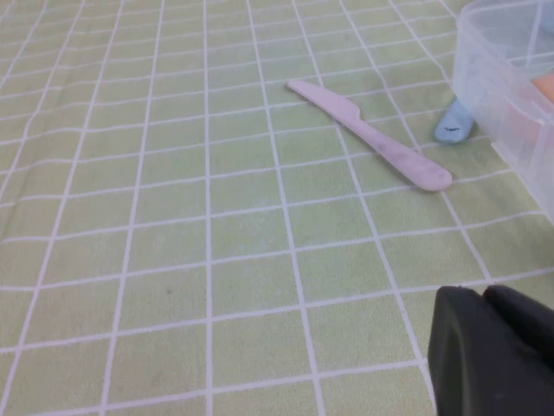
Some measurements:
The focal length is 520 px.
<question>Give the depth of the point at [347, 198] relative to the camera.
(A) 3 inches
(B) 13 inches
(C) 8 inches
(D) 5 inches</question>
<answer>B</answer>
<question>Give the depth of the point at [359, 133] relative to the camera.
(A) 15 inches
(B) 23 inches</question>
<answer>A</answer>
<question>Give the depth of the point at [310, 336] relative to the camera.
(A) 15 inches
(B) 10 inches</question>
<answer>B</answer>
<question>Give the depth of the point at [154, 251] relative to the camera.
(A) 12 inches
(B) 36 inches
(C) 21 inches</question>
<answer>A</answer>
